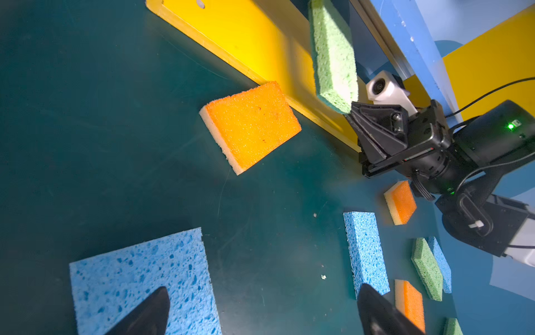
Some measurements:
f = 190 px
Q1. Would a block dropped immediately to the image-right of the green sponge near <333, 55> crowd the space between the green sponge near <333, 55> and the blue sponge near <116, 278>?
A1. no

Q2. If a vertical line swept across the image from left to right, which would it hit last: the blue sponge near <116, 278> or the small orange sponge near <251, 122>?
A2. the small orange sponge

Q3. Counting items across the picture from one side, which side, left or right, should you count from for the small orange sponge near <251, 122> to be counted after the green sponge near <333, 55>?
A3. right

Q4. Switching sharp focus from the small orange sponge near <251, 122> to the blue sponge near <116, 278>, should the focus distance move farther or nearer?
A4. nearer

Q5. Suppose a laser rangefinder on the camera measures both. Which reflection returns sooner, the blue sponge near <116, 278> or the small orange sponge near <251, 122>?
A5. the blue sponge

